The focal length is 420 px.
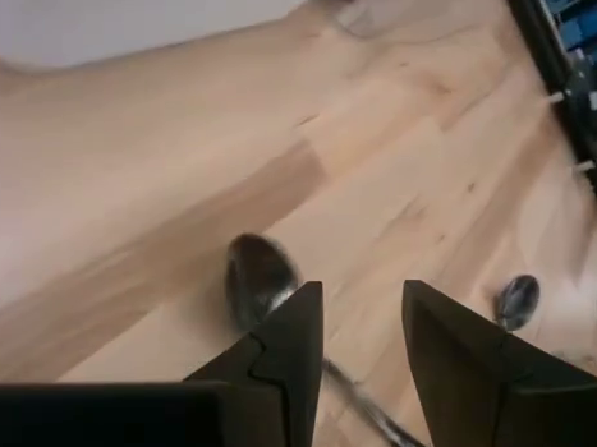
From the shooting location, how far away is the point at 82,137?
6.58 inches

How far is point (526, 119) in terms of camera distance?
0.47 metres

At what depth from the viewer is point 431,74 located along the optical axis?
351 mm

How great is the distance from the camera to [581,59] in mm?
606

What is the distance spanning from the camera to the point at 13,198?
0.487 ft

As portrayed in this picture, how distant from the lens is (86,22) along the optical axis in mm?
153

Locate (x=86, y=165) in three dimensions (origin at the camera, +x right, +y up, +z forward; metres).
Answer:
(-0.081, 0.022, 0.165)

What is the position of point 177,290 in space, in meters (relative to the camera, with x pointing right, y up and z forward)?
(-0.050, -0.028, 0.175)

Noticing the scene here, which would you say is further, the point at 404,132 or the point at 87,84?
the point at 404,132

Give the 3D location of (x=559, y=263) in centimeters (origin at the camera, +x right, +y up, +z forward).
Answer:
(28.6, -4.4, 43.0)

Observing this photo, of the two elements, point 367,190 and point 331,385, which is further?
point 367,190

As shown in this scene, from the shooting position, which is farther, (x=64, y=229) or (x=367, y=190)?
(x=367, y=190)

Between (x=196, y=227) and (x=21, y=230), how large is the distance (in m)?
0.06

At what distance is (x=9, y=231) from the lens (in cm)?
14.6

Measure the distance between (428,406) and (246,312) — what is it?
0.09m

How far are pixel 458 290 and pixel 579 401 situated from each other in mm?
275

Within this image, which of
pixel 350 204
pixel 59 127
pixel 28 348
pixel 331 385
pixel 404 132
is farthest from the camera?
pixel 404 132

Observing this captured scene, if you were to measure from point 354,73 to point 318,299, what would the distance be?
230 millimetres

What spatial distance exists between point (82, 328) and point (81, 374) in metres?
0.02

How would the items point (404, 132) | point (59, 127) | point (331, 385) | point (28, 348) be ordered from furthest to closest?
point (404, 132)
point (331, 385)
point (59, 127)
point (28, 348)

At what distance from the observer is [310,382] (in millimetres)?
76

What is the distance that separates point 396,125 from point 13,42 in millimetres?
227

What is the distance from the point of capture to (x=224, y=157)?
0.670ft
